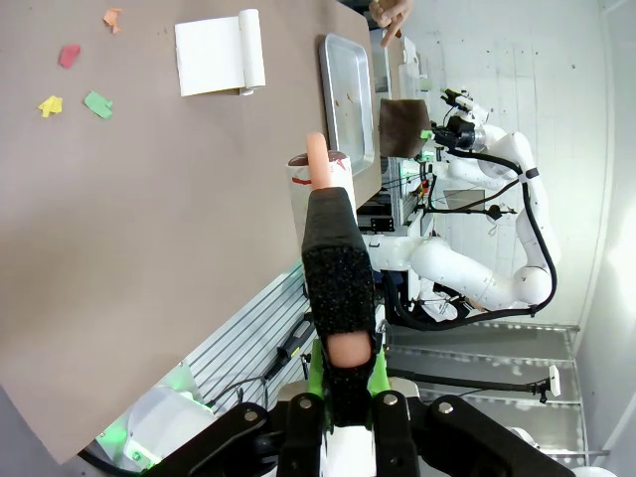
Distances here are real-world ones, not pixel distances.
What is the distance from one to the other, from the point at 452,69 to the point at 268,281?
3494 mm

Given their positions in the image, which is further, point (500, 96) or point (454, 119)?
point (500, 96)

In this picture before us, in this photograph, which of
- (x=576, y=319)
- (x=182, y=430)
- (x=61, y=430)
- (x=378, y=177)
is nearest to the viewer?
(x=61, y=430)

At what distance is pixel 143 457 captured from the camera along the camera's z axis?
483 millimetres

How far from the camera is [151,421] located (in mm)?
505

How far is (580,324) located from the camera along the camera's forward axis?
11.474ft

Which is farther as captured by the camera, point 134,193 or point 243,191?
point 243,191

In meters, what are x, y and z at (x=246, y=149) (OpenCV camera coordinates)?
(-0.118, -0.152, 0.561)

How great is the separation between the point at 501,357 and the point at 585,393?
1108mm

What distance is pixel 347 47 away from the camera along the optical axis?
873 millimetres

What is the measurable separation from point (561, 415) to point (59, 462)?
367.2 centimetres

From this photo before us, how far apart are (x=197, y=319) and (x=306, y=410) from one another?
0.424 meters

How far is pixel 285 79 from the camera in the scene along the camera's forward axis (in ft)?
2.110

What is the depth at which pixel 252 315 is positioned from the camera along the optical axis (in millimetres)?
849

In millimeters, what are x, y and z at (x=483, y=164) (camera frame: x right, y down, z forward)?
(507, -246, 1026)

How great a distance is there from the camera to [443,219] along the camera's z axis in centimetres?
383.0

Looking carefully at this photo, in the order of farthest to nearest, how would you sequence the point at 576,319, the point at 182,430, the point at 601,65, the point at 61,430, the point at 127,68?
1. the point at 576,319
2. the point at 601,65
3. the point at 182,430
4. the point at 127,68
5. the point at 61,430

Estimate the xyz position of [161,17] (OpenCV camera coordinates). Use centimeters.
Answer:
(-20.3, -28.9, 36.5)

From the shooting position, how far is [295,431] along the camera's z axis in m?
0.088

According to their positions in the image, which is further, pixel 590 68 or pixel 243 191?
pixel 590 68

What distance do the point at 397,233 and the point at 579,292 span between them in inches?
110.89

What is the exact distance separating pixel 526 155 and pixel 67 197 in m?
1.070

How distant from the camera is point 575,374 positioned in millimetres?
2951
